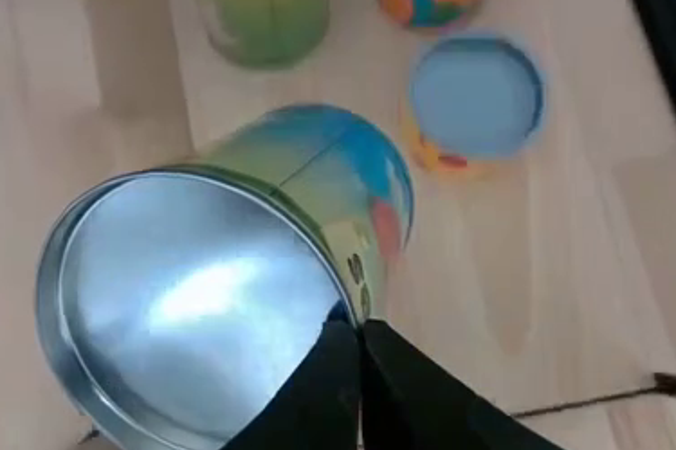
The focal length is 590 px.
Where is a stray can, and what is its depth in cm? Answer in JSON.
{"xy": [228, 247], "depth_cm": 11.9}
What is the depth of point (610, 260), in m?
0.28
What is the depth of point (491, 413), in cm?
7.0
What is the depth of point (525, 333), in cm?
27.6
